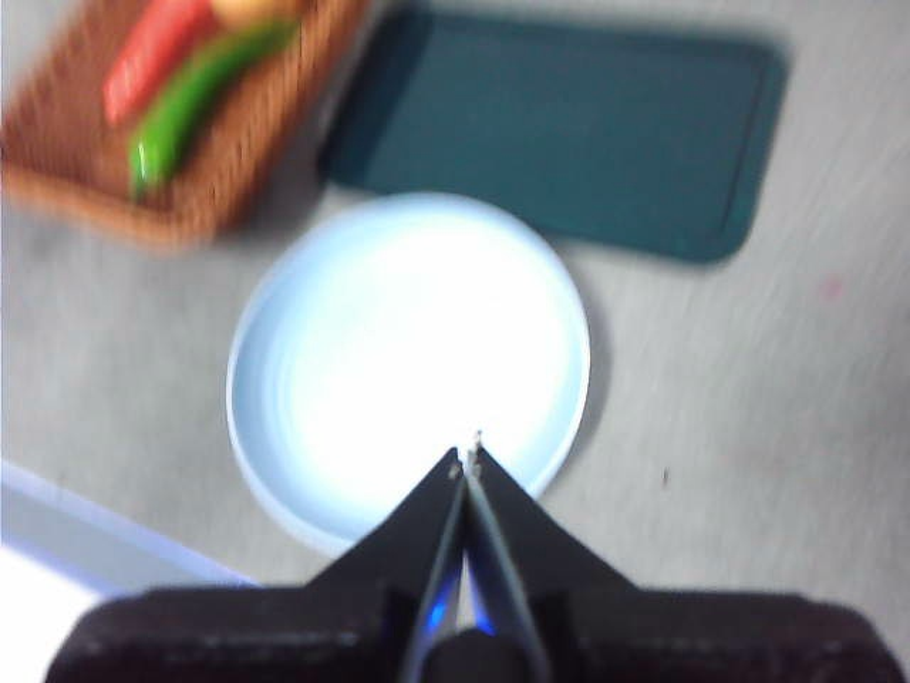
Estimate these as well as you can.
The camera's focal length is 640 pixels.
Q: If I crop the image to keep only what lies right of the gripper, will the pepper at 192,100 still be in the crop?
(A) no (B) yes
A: A
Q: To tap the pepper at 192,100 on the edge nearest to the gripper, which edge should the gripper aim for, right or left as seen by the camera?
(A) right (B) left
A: A
